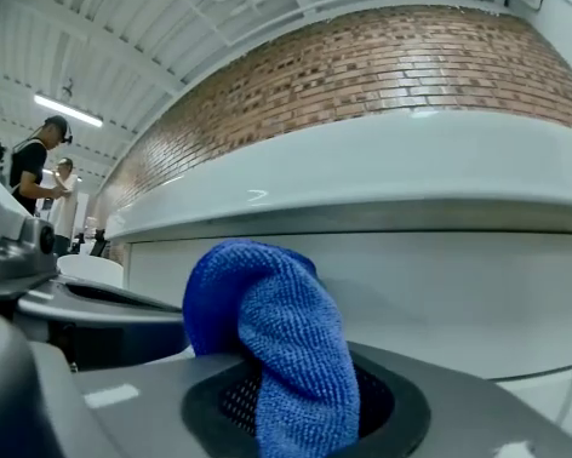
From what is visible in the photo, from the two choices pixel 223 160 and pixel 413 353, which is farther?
pixel 223 160

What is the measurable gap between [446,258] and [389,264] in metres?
0.034

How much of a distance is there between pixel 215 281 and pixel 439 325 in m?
0.122

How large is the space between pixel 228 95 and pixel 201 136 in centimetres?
34.7

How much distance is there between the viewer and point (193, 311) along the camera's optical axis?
0.078 meters

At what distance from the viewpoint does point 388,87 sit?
59.2 centimetres

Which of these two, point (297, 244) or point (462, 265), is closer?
point (462, 265)

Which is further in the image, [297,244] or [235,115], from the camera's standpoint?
[235,115]

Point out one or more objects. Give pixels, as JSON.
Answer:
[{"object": "blue microfibre cloth", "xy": [282, 342]}]

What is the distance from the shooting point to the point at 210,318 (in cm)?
7.8

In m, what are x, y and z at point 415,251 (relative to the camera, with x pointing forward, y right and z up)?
(0.091, 0.076, -0.012)

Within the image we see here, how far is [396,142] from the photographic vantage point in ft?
0.228

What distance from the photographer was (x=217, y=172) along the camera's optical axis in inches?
4.90

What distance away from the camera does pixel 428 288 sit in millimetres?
83

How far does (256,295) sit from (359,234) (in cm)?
7.6

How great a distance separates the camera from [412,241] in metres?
0.093

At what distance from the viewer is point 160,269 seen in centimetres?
22.9

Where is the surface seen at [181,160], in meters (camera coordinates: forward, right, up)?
(1.267, -0.778, 0.514)
